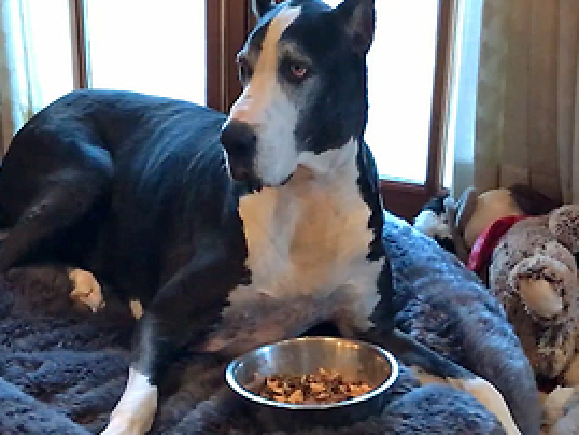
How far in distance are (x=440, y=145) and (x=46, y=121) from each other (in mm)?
848

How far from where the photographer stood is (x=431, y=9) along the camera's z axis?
272cm

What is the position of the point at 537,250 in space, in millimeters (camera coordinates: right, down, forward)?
(459, 62, 2351)

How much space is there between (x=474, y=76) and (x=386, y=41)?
0.33 meters

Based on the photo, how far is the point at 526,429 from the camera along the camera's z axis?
2127mm

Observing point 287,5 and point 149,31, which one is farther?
point 149,31

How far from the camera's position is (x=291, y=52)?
1842 mm

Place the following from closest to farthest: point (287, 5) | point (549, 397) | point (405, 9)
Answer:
point (287, 5)
point (549, 397)
point (405, 9)

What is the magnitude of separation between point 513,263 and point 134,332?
72 cm

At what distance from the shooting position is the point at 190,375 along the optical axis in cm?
217

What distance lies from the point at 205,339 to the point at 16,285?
0.46 meters

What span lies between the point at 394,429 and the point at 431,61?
1089 millimetres

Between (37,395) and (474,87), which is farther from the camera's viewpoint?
(474,87)

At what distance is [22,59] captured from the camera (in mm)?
2894

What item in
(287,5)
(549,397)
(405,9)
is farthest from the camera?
(405,9)

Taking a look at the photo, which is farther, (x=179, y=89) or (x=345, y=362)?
(x=179, y=89)

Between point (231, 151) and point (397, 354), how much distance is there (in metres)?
0.55

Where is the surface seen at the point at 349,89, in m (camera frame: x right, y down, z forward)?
(0.09, -0.19, 1.93)

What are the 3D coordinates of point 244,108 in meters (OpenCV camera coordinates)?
(-0.07, -0.16, 1.84)

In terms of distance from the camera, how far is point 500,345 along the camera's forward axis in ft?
7.22

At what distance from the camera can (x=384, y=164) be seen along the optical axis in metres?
2.88

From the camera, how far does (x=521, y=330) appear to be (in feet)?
7.82

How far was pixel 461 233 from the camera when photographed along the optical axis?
2638mm
